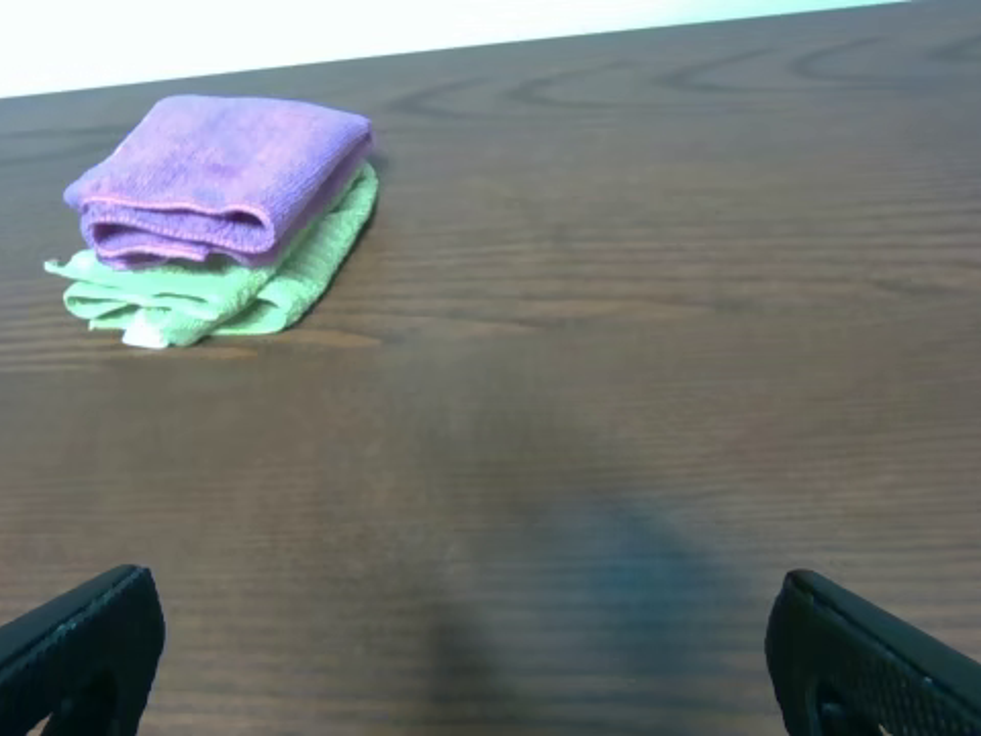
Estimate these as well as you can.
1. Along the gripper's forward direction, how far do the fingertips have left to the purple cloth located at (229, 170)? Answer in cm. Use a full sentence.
The approach-axis offset between the TCP and the purple cloth located at (229, 170) is 24.8 cm.
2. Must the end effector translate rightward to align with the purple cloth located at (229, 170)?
no
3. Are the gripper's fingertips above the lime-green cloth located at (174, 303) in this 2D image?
No.
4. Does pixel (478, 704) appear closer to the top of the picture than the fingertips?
No.
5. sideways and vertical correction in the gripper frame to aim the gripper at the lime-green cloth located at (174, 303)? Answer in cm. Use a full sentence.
The alignment correction needed for the lime-green cloth located at (174, 303) in the tool frame is 13.2 cm left and 3.7 cm down.
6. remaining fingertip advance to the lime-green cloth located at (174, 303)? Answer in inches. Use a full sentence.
Counting only the direction the gripper points, the lime-green cloth located at (174, 303) is ahead of the jaw tips by 8.7 in.
